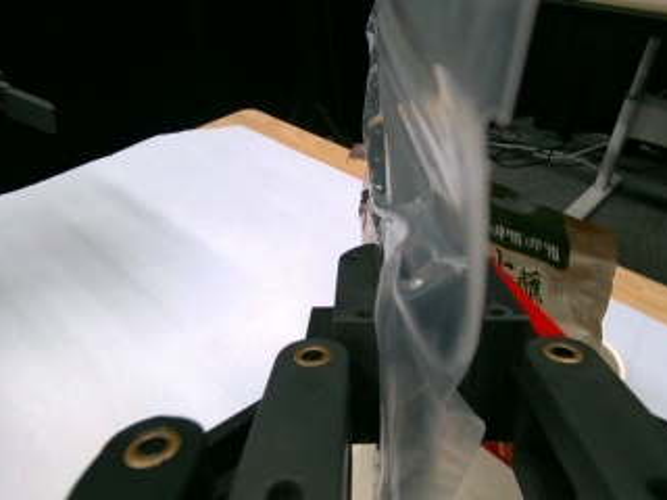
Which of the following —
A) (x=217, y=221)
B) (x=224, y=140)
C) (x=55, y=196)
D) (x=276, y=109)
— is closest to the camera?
(x=217, y=221)

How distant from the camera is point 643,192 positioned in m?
1.662

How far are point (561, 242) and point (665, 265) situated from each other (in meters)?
1.466

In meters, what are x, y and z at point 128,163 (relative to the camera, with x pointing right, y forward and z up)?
(-0.287, 0.662, 0.122)

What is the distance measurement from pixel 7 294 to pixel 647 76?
166.8 centimetres

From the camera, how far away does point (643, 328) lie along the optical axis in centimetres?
38.5

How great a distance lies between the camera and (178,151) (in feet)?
2.244

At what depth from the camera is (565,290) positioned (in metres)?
0.257

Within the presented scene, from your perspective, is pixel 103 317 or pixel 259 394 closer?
pixel 259 394

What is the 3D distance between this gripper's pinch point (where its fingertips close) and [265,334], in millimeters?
318

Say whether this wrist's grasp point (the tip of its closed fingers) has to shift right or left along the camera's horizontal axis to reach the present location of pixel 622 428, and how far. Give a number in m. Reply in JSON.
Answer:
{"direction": "right", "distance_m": 0.017}

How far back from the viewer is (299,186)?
595 mm

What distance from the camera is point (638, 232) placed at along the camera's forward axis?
1.494 metres

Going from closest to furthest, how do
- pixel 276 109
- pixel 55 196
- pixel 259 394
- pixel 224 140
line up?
1. pixel 259 394
2. pixel 55 196
3. pixel 224 140
4. pixel 276 109

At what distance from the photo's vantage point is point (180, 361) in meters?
0.396

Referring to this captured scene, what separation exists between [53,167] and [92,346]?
3.303 feet

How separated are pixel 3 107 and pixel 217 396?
0.291 metres

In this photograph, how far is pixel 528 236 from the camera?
0.854 feet

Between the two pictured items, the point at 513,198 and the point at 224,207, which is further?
the point at 224,207

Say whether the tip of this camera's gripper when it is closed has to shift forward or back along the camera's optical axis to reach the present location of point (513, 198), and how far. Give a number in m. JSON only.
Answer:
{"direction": "forward", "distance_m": 0.142}

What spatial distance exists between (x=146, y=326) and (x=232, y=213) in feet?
0.587

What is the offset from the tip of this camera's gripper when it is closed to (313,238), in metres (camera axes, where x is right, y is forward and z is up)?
(-0.039, 0.401, 0.019)

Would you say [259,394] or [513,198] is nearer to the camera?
[513,198]

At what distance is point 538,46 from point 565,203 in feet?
2.469

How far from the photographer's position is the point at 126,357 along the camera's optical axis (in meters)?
0.403

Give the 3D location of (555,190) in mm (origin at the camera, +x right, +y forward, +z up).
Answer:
(873, 1712, 234)

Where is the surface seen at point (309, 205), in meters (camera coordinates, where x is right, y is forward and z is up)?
(-0.028, 0.561, 0.055)
